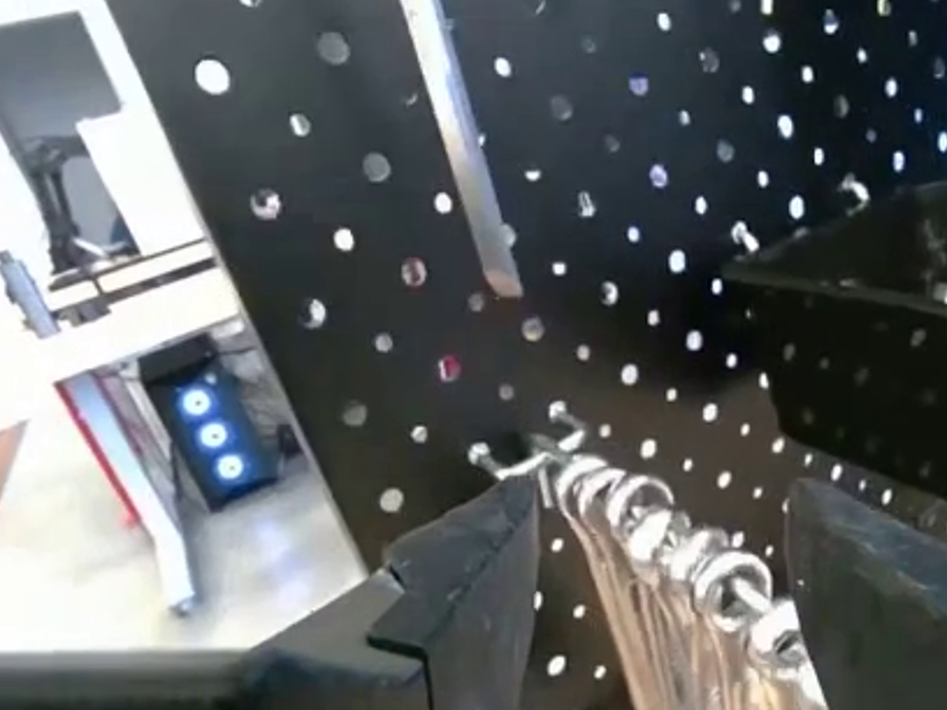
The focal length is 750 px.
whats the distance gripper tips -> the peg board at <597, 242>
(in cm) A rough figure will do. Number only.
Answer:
11
